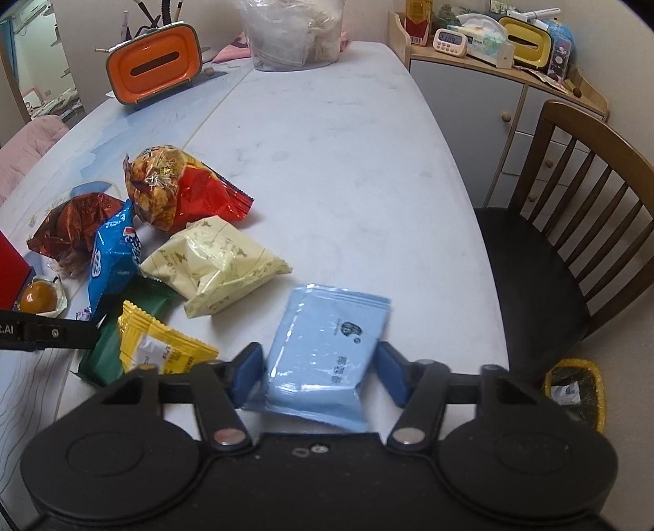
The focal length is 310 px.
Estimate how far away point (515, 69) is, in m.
0.509
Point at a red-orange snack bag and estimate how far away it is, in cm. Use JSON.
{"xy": [176, 188], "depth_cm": 19.3}
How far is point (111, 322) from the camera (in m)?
0.168
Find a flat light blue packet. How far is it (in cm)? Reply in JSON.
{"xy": [327, 347], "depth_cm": 15.1}
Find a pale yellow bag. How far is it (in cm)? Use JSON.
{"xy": [216, 261], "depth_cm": 16.2}
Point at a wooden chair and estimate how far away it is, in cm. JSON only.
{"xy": [572, 228], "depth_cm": 53.9}
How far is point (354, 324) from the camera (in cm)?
16.2
